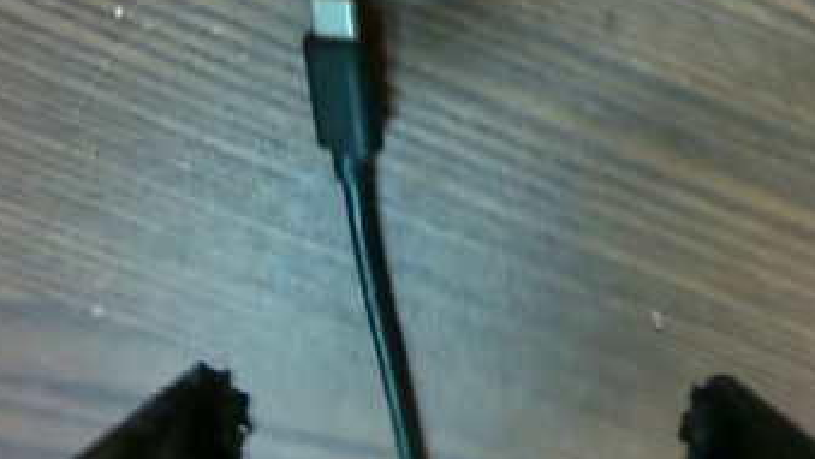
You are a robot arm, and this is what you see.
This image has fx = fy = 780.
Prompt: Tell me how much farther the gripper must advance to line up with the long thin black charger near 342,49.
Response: 4.6 centimeters.

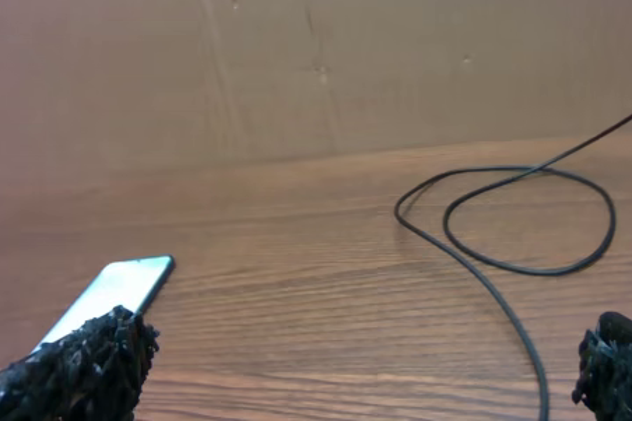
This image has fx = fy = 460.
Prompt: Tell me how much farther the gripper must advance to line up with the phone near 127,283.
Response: 27.2 centimeters.

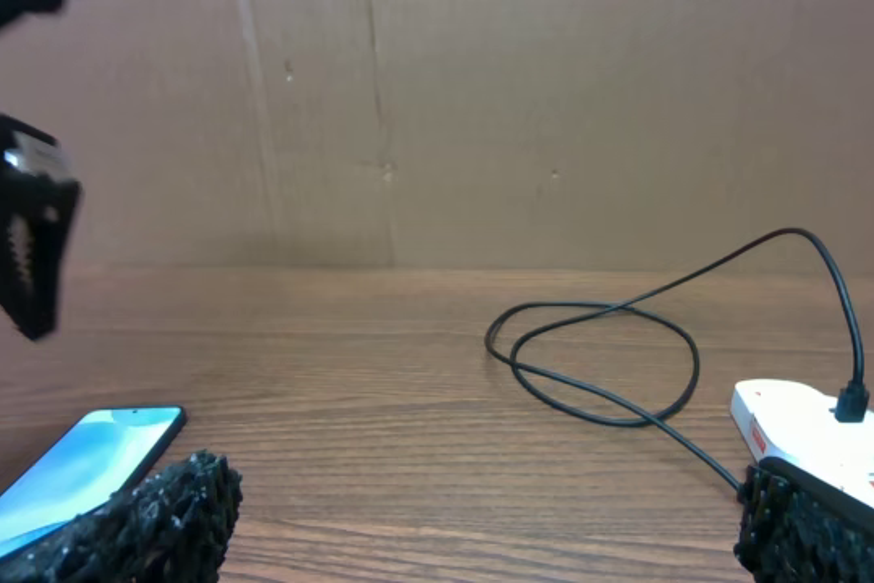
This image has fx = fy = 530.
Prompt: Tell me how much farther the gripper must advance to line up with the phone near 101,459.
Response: 19.3 centimeters.

